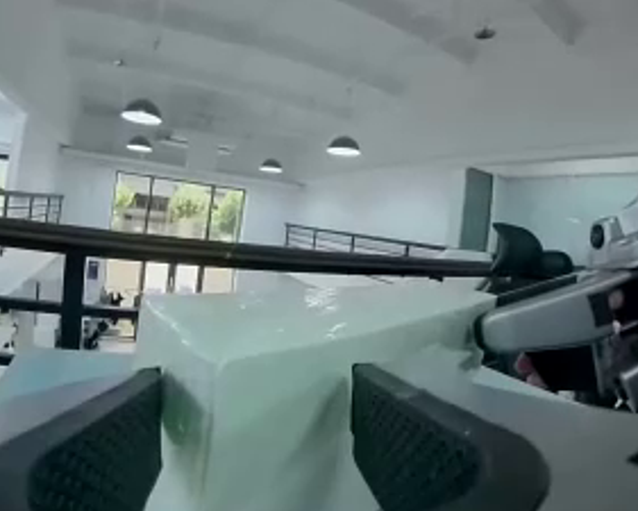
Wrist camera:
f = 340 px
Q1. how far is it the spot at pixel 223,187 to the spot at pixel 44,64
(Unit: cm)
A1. 397.4 cm

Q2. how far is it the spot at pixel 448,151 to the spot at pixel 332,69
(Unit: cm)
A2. 223.0 cm

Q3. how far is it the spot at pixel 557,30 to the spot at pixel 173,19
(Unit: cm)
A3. 476.8 cm

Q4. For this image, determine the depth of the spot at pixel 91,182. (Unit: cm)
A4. 550.9 cm

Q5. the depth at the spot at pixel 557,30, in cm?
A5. 313.0 cm

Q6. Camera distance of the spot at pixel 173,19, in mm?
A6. 3544 mm

